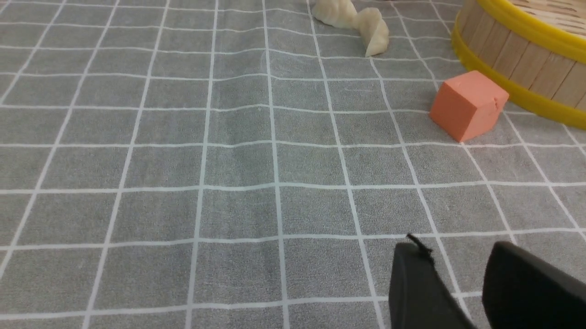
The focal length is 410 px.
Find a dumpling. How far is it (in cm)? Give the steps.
Location: (369, 23)
Endpoints: (361, 35), (386, 25)
Size in the image = sqrt((386 - 361)^2 + (35 - 25)^2) = 27 px
Actual size ≈ 2.6 cm
Depth = focal length * actual size / size in the image = 410 * 2.6 / 27 = 39.5 cm
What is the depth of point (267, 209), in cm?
25.6
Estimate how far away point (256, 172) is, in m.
0.28
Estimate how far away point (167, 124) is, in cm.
30.3
